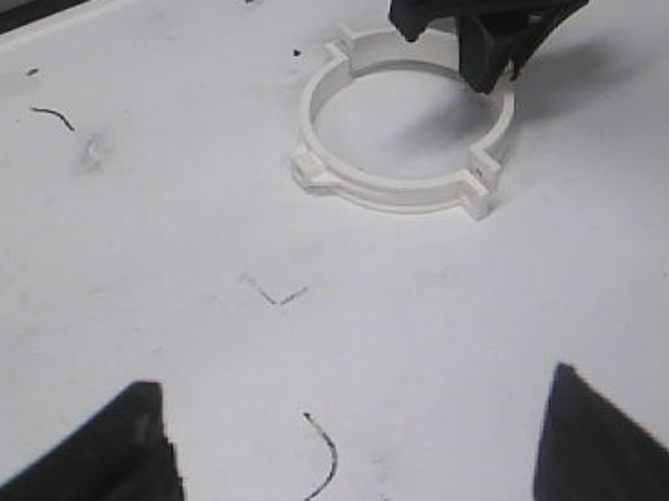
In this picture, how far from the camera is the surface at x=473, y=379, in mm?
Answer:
About 415 millimetres.
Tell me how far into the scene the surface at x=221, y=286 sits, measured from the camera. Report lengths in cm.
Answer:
About 44.9 centimetres.
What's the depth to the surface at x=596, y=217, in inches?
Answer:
About 18.8 inches.
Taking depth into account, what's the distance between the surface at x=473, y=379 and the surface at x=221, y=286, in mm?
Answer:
About 133 millimetres.
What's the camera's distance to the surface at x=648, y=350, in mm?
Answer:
About 424 millimetres.
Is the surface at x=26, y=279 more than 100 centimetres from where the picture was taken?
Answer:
No.
